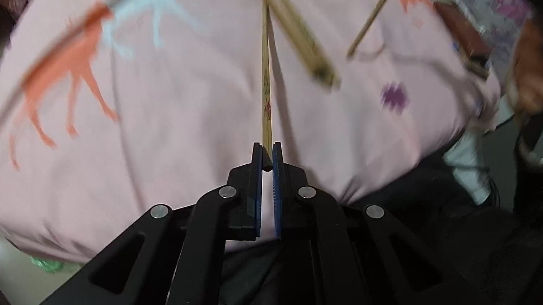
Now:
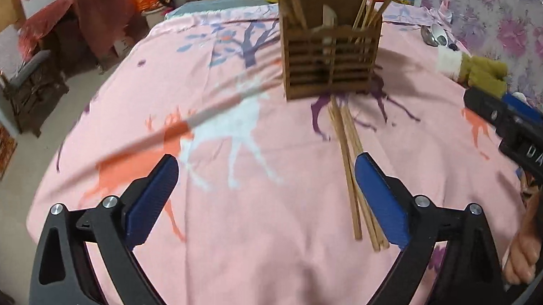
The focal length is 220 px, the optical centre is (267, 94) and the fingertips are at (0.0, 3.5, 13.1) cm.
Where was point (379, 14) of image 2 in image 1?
out of view
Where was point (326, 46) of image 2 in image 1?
out of view
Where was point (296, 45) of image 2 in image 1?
out of view
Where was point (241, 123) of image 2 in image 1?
out of view
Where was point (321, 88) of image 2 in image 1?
out of view
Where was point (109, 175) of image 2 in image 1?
[34, 88]
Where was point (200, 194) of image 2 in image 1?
[126, 61]
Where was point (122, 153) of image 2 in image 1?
[43, 59]
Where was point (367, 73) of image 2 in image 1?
out of view
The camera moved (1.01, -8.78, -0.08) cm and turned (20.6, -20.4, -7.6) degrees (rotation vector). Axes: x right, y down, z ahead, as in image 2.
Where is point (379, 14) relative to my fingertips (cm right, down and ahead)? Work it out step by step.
Match in image 1: out of view, so can't triangulate
Estimated depth ≈ 26.5 cm
Right of the camera ≈ 15.7 cm
Down from the camera ≈ -11.3 cm
Offset = (right, down, depth) − fingertips = (15.7, -11.3, 26.5) − (0.0, 3.5, 13.1) = (15.7, -14.8, 13.4) cm
Between the fingers? no
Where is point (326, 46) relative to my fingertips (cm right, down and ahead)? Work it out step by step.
Match in image 1: out of view, so can't triangulate
Estimated depth ≈ 29.5 cm
Right of the camera ≈ 8.2 cm
Down from the camera ≈ -6.7 cm
Offset = (right, down, depth) − fingertips = (8.2, -6.7, 29.5) − (0.0, 3.5, 13.1) = (8.2, -10.2, 16.4) cm
Between the fingers? no
